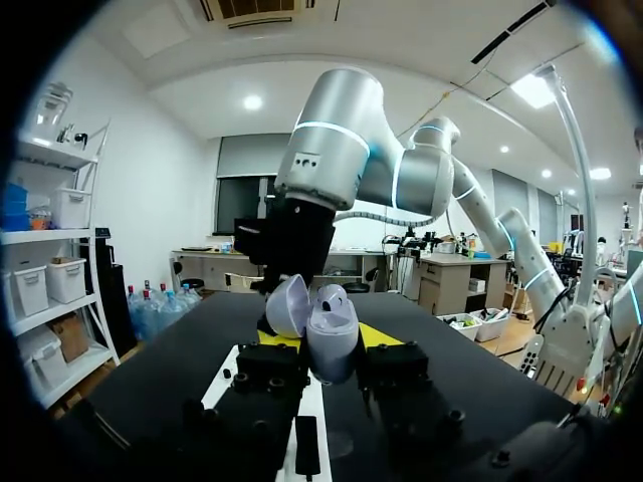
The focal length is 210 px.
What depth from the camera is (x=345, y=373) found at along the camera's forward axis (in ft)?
0.30

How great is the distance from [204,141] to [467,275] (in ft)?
12.85

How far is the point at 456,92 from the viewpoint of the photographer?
144.7 cm

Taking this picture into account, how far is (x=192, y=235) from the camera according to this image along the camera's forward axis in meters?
2.58

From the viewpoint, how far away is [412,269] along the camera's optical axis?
85.67 inches

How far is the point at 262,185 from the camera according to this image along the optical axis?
2.92m

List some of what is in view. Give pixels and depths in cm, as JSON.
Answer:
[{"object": "case", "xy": [328, 329], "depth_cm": 9.1}]

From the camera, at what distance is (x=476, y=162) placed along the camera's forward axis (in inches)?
116.54

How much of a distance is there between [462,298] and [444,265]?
1.372 feet

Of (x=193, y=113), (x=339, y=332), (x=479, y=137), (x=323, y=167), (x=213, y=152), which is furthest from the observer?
(x=213, y=152)

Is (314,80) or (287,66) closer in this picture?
(287,66)

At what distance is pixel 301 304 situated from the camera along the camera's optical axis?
0.10m

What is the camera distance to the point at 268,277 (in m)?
0.22

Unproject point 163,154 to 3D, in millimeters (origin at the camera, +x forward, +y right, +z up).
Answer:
(1728, -1976, 1072)

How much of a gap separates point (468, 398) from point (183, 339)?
0.51 metres

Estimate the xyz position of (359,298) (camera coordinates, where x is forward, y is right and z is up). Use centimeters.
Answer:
(68.9, 9.3, -17.9)

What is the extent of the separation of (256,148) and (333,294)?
3.29 meters

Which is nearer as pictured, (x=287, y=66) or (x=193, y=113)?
(x=287, y=66)
